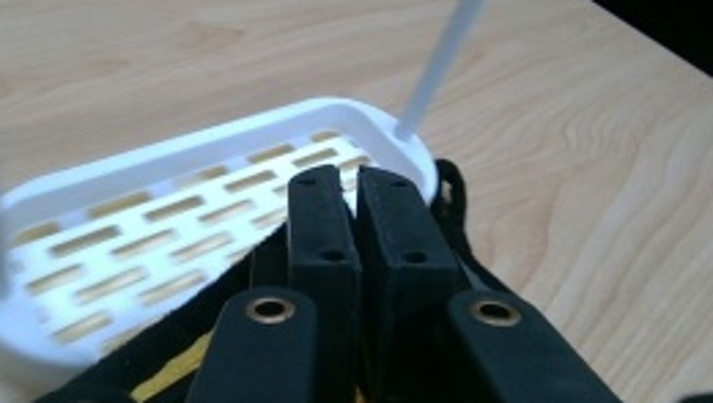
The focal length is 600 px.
For this image, determine the depth of the spot at (610,37). Use a full sentence. The spot at (610,37) has a depth from the camera of 43 cm.
At which pixel can you see the rack, and how far away, in centimeters? It may not be in the frame, in which case answer None. (187,239), 19 cm
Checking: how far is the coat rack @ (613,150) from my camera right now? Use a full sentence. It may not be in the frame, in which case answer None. None
Tell me the distance between the camera and the spot at (643,333). Use a full sentence. The camera's distance to the spot at (643,333) comes out to 25 cm.
